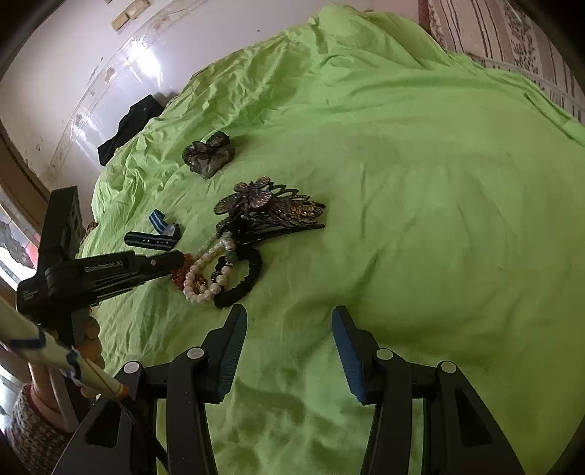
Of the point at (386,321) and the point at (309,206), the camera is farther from the point at (309,206).
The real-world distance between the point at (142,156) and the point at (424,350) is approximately 0.66 m.
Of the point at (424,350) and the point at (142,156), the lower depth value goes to the point at (424,350).
